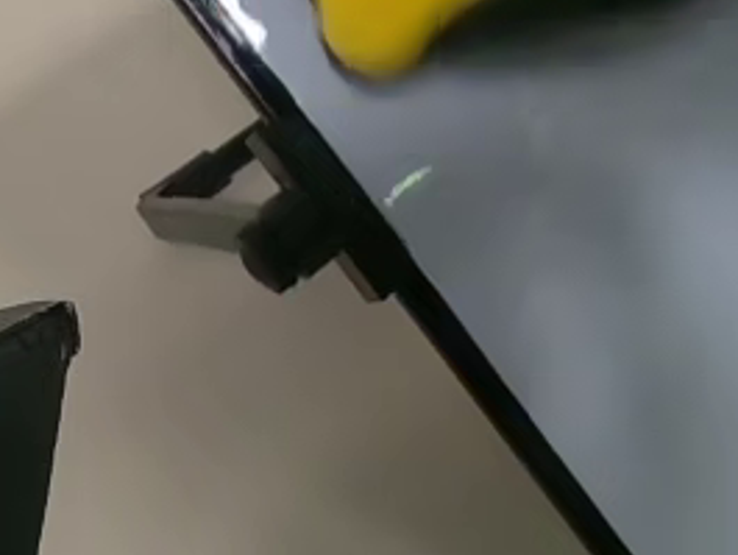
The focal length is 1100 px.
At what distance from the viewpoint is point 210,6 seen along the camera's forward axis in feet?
0.546

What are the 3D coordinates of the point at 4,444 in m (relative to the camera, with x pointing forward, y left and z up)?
(0.083, 0.028, -0.013)

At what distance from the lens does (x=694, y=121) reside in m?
0.176

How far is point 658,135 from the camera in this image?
0.577 ft

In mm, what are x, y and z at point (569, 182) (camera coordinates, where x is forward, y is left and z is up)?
(174, -32, 15)

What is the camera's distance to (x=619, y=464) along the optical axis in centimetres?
17.2

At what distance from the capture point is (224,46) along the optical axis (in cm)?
16.7

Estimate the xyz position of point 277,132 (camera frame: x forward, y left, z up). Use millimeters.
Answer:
(167, 14, 22)

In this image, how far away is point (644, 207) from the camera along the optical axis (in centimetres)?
17.5

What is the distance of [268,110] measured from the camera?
16.7 cm

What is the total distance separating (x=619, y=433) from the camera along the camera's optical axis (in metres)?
0.173

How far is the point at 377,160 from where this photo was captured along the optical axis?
17.0 cm
